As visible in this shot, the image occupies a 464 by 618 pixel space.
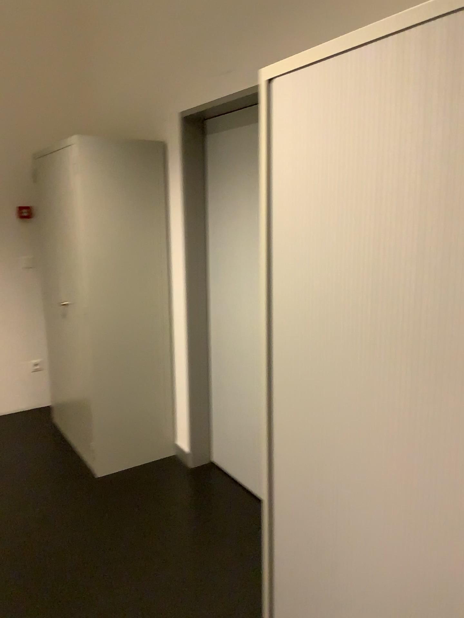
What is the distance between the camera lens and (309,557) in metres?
1.51

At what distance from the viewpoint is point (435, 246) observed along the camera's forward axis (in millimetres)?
1036

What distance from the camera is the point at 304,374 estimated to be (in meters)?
1.44

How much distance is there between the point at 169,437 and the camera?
3199mm

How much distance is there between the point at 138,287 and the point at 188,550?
141cm

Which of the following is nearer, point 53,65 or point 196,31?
point 196,31

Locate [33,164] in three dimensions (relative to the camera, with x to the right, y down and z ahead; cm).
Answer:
(-139, -98, 364)

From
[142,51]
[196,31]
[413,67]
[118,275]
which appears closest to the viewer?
[413,67]

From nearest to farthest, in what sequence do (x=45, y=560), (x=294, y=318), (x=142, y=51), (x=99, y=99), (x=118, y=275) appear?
(x=294, y=318) < (x=45, y=560) < (x=118, y=275) < (x=142, y=51) < (x=99, y=99)

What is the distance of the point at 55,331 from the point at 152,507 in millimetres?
1499

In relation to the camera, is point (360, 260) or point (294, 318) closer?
point (360, 260)

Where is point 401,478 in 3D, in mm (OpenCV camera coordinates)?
(390, 403, 1180)

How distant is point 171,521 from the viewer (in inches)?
99.0

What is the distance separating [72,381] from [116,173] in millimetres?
1301

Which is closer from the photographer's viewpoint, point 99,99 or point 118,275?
point 118,275

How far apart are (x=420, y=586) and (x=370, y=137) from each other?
40.1 inches

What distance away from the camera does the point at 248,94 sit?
2.22 metres

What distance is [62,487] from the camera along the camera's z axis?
2816 mm

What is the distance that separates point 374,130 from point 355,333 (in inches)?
18.6

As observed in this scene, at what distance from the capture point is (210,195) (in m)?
2.82

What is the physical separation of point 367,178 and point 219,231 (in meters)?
1.64

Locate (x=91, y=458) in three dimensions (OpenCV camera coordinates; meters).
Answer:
(-0.81, 0.91, 3.00)

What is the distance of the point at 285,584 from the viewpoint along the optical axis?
164 centimetres
